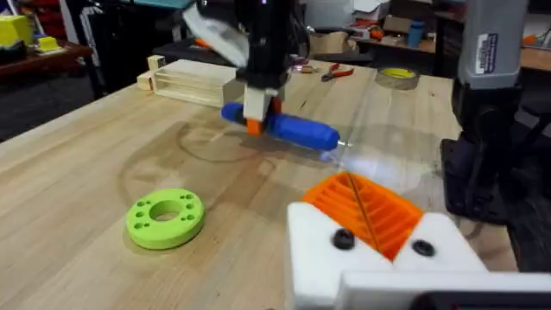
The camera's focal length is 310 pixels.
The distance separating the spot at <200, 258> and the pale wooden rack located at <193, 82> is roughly 17.6 inches.
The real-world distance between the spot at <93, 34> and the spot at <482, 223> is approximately 88.8 inches.
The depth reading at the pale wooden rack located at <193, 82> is 26.9 inches.
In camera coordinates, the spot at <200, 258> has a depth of 13.4 inches.
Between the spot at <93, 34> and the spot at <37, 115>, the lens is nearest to the spot at <93, 34>.
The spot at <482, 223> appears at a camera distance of 15.7 inches.
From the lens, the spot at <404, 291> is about 3.5 inches away.
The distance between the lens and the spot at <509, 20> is 13.2 inches.
